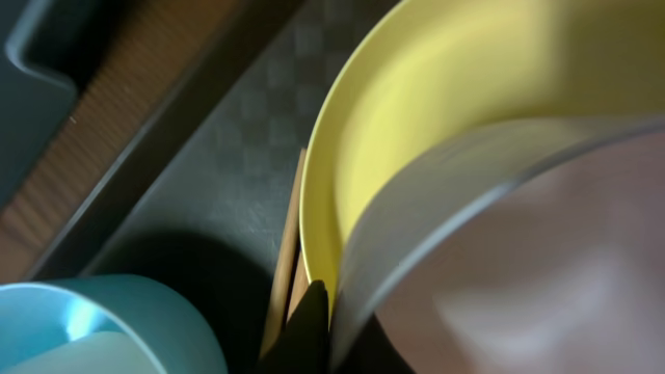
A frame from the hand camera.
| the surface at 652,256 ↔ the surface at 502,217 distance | 4.5 cm |
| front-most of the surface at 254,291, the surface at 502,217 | The surface at 502,217 |
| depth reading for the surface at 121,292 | 13.2 cm |
